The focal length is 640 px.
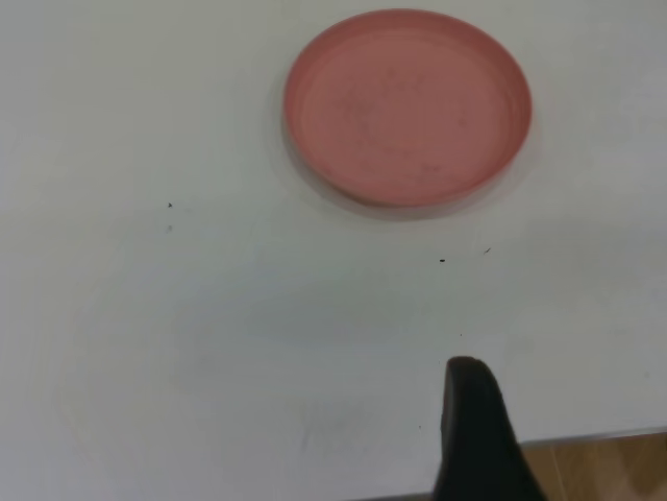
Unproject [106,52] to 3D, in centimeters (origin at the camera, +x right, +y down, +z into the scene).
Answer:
(-20.3, -17.8, 55.8)

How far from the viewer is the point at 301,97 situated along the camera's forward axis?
515mm

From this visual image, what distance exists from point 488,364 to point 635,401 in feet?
0.31

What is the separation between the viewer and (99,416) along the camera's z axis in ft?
1.37

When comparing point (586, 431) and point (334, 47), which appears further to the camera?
point (334, 47)

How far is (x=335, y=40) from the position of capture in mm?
534

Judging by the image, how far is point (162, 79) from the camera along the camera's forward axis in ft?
1.79

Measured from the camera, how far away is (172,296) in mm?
455

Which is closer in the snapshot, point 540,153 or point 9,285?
point 9,285

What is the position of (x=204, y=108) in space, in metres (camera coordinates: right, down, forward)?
(-0.113, -0.124, 0.531)

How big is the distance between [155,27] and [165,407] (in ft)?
1.12

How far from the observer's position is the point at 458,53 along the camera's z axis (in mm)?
538

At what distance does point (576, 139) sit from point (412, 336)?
0.22 m

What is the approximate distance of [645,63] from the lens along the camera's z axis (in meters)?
0.55

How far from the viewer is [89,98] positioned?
0.54m

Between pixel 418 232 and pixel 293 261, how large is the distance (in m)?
0.10

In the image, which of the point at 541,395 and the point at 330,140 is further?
the point at 330,140

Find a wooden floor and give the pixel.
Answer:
(614, 470)
